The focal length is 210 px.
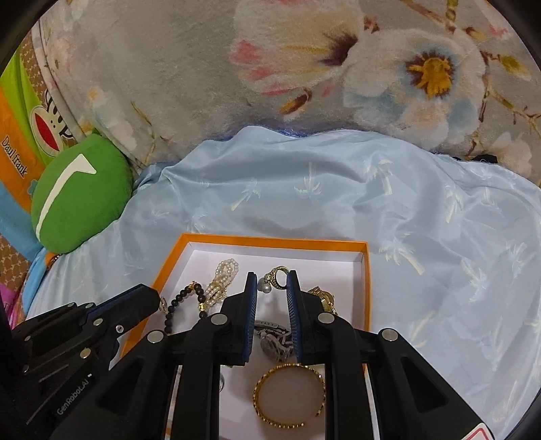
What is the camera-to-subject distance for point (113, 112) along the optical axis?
298 mm

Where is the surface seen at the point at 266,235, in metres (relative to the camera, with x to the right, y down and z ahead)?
(-0.006, 0.009, 0.246)

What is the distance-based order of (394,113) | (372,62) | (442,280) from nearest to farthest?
(442,280) → (372,62) → (394,113)

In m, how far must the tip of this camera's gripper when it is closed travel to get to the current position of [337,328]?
0.06

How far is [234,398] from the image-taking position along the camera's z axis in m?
0.13

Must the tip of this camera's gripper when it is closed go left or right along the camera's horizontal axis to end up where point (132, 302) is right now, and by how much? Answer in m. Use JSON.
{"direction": "left", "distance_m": 0.086}

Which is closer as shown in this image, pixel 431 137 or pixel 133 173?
pixel 431 137

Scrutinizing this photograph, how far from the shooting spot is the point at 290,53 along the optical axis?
0.625ft

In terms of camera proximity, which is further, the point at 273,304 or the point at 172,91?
the point at 172,91

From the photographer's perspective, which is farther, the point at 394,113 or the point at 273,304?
the point at 394,113

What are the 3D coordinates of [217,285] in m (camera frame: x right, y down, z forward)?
(-0.054, 0.058, 0.201)

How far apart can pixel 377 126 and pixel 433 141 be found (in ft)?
0.31

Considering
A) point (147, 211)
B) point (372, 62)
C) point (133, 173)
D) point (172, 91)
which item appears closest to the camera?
point (372, 62)

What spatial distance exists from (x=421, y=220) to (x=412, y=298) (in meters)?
0.08

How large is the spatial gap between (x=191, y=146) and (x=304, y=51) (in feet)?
0.87

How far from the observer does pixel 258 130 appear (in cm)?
27.5

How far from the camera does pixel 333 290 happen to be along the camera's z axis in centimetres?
18.2

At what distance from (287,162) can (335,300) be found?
170 millimetres

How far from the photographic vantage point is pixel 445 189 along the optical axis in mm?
172

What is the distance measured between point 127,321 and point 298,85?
304 millimetres

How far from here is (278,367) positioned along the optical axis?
0.462 feet

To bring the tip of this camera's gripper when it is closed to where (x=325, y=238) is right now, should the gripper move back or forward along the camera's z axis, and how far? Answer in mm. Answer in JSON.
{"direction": "forward", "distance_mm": 88}

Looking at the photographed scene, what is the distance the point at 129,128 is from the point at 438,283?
0.57 m

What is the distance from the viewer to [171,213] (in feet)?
1.02

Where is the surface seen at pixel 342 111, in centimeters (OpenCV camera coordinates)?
(9.9, -16.3, 25.0)

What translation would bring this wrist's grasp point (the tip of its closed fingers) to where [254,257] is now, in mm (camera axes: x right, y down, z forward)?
(-19, -4, 98)

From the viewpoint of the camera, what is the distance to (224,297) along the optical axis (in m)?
0.20
